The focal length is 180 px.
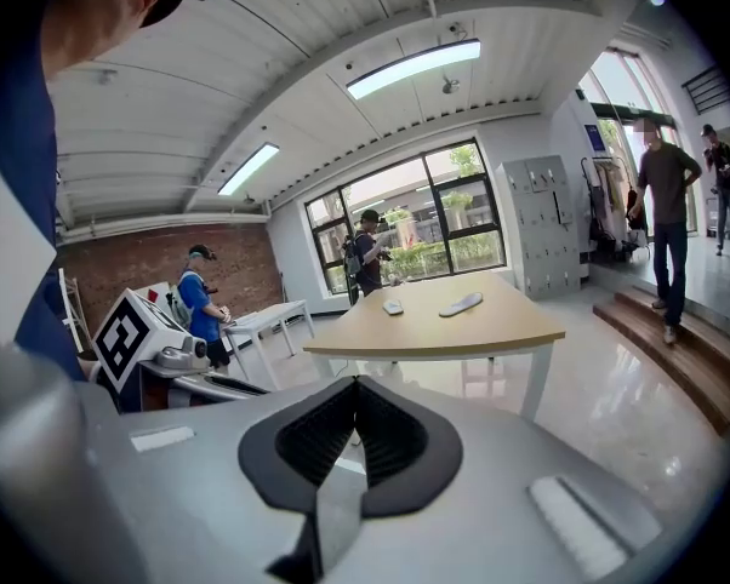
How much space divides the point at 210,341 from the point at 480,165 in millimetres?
4106

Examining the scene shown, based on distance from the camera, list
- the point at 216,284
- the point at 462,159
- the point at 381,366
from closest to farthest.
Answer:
the point at 381,366, the point at 462,159, the point at 216,284

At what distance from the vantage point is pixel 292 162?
2395 mm

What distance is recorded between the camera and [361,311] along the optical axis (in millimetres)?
1109

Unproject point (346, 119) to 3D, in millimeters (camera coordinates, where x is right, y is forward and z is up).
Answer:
(-225, 1740, 2155)

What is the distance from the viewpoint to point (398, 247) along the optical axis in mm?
3231

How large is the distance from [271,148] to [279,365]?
2.560m

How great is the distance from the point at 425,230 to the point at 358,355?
283.4 cm

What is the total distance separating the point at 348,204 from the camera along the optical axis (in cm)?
331.1

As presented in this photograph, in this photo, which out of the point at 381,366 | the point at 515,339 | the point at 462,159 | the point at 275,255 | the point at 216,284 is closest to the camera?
the point at 515,339

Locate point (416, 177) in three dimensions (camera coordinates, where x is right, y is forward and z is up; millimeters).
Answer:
(884, 2728, 1943)

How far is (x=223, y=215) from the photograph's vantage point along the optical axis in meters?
2.517

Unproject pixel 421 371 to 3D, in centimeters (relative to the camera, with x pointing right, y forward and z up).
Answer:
(48.1, 145.6, -67.9)

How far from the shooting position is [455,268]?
2947 millimetres

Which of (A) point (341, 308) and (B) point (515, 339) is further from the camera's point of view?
(A) point (341, 308)

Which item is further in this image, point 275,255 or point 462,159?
point 275,255

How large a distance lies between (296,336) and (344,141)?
10.737 ft

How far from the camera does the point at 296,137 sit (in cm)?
182.4

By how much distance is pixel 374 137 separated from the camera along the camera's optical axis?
7.456ft

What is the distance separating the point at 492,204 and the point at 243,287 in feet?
15.258

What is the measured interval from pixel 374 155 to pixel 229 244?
3076mm

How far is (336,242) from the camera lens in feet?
11.870

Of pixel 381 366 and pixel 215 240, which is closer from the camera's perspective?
pixel 381 366
